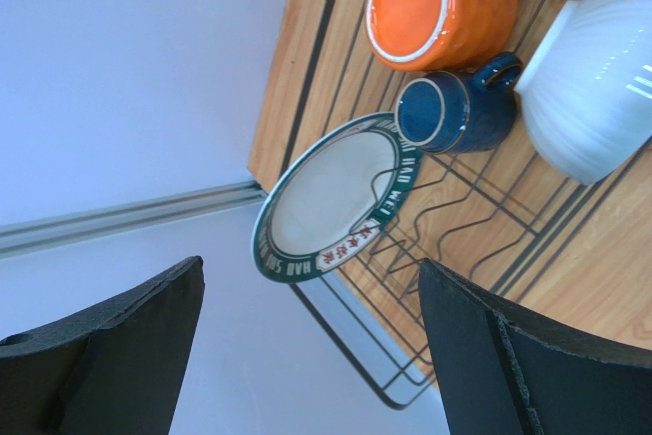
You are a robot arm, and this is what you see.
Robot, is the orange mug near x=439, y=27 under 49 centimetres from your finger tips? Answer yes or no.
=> Yes
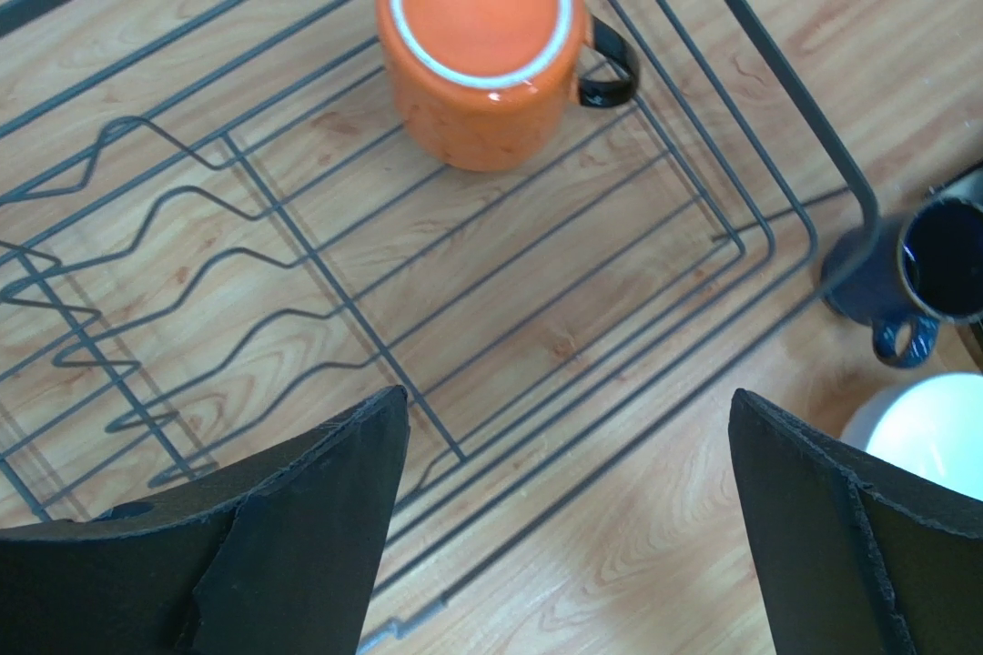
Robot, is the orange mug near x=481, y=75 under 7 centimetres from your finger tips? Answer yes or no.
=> No
